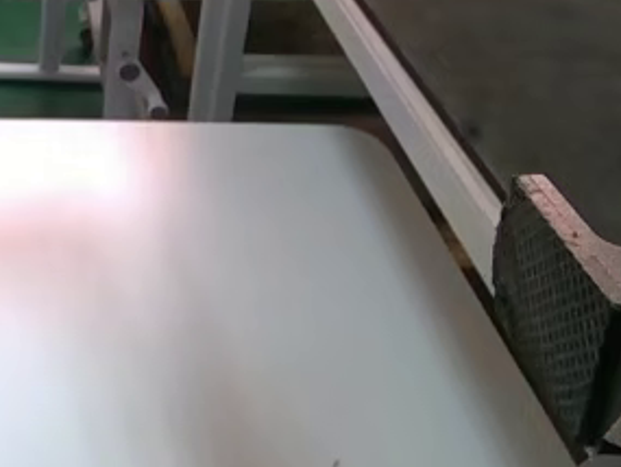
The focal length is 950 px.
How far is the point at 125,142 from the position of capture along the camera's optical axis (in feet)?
2.99

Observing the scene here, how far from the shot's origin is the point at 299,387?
0.70 m

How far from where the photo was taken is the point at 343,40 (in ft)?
2.51

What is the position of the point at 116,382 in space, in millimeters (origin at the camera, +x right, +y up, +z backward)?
(-140, -106, -674)

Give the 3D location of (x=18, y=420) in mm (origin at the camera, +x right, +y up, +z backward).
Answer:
(-199, -127, -634)

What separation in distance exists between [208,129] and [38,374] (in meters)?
0.36

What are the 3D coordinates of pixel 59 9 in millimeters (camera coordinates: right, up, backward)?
(-687, 613, -2501)

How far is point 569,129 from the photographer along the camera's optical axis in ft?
2.05

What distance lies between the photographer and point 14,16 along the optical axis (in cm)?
279.1

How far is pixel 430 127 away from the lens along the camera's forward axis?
0.62m

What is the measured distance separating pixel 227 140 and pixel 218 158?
3.6 cm

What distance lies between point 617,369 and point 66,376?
590mm

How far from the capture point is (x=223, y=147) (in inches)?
36.61

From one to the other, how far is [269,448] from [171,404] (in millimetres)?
73

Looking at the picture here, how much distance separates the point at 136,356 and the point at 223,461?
10.7 centimetres

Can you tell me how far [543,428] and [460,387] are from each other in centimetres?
6.0

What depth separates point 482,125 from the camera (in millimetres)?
611

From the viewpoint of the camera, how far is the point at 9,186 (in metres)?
0.83
